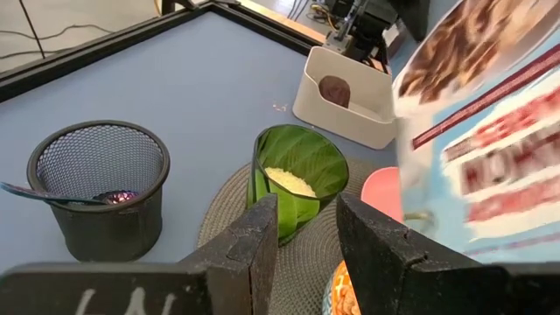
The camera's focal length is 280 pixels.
How much should the end effector move right or left, up or down, and forward or back to get to the dark red fruit? 3.0 inches right, 0.1 inches up, 15.6 inches forward.
The gripper must shift which way to line up with the dark mug, left or right? Left.
Tell me the sideways offset of the purple spoon relative to the end effector. 6.0 inches left.
Teleop check — nudging the hand 10 inches forward, would it still be short of the green cup? True or false? False.
